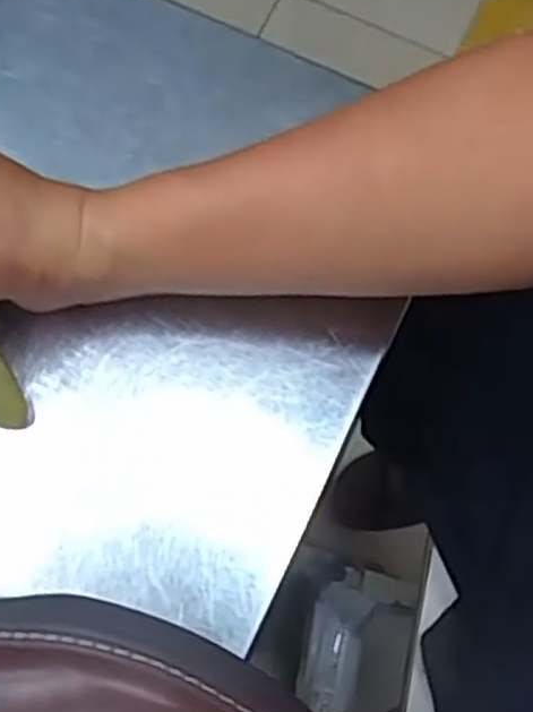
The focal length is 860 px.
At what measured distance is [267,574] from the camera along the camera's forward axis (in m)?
0.390

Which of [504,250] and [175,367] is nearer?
[504,250]

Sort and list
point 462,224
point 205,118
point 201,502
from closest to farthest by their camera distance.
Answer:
1. point 462,224
2. point 201,502
3. point 205,118

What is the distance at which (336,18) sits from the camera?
4.797 feet

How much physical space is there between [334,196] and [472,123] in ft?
0.182

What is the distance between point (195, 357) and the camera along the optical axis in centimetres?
42.4

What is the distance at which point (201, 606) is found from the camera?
1.245ft

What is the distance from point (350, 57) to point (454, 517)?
108.0 cm

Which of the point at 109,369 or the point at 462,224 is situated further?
the point at 109,369

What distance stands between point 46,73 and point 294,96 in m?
0.128

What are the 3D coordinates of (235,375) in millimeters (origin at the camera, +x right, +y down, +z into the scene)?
(-16, 11, 426)

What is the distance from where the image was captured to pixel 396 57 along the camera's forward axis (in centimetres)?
147.6

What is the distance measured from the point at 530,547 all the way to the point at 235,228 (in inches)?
10.79

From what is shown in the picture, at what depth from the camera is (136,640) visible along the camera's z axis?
29.2 centimetres

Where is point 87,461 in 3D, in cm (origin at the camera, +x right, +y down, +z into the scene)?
(-8.6, 5.1, 40.3)

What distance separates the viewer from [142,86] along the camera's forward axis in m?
0.472

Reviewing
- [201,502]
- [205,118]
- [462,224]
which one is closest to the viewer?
[462,224]

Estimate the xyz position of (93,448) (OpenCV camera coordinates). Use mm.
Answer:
(-84, 46, 407)

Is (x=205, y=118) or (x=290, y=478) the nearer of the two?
(x=290, y=478)

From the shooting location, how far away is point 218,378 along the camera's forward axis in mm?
423

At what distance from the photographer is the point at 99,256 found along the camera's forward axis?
0.376 meters

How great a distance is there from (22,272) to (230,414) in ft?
0.392

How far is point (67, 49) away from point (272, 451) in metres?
0.236
